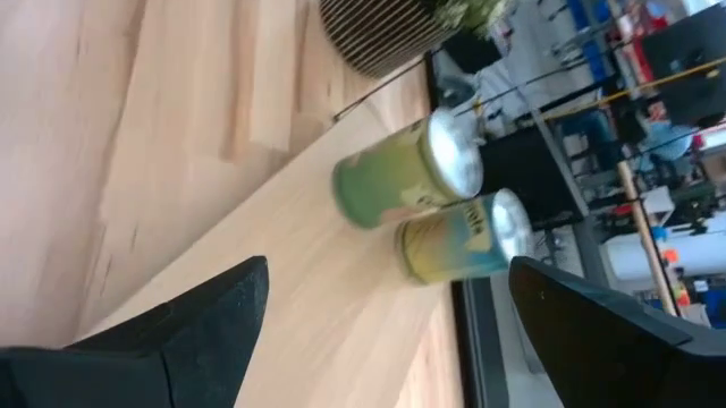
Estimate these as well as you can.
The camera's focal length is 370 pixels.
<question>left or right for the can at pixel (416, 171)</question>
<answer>right</answer>
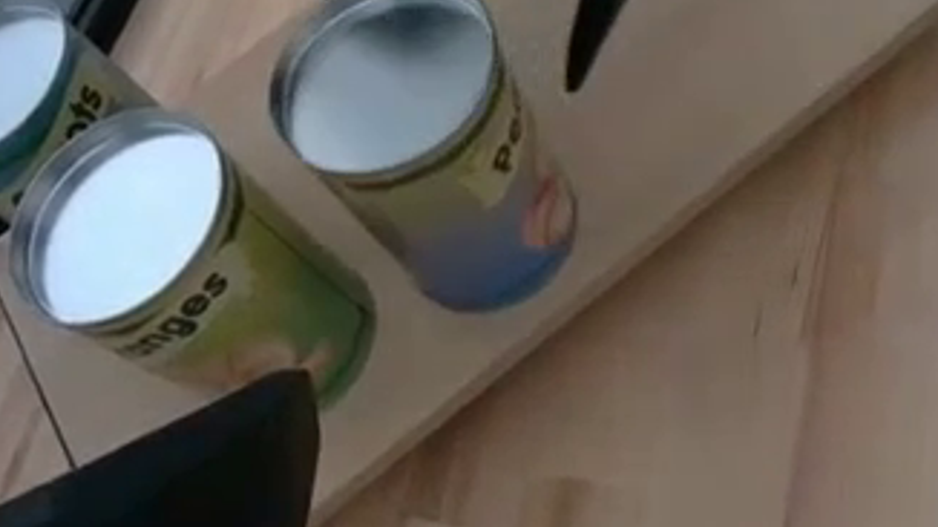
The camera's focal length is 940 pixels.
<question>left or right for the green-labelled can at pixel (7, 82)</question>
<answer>left</answer>
